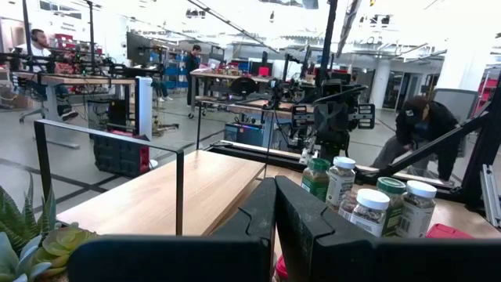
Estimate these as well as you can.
Using pixel coordinates with the origin at the top-left corner, does the plant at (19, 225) have a larger x value than the green lid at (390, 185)?
no

After a vertical flip of this frame, where would the plant appear: left or right?
left

In the OpenGL convention, where the camera looks down the negative z axis, which object has the more negative z value, the green lid or the plant?
the green lid

Which side, left or right, should the arm veer to deliberately nudge the green lid?
right

With a depth crop keeping only points closer than some threshold, which of the plant or the green-lidded jar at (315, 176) could be kept while the other is removed?
the plant

